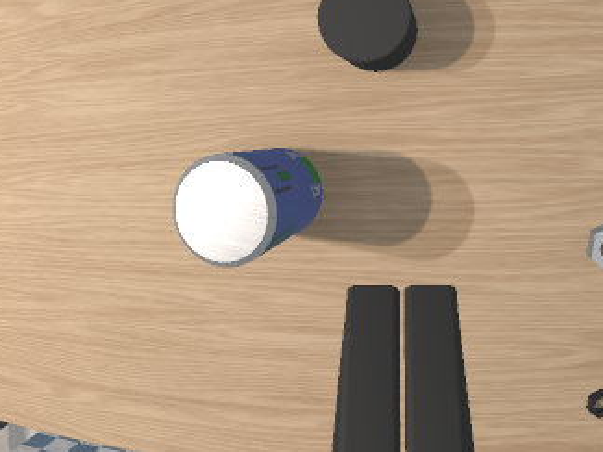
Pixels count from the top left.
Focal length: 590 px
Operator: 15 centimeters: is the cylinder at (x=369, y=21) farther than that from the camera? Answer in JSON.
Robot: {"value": true}
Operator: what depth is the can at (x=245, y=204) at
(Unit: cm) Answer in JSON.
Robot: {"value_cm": 33.3}
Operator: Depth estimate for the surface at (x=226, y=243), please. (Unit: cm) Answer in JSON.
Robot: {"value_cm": 34.0}
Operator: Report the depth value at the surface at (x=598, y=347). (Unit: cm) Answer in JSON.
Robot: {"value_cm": 40.9}
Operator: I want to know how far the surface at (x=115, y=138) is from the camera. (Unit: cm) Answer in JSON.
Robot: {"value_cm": 48.7}
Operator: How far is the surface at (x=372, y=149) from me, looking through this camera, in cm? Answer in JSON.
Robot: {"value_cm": 43.1}
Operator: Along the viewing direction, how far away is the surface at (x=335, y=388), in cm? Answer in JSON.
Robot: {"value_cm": 46.9}
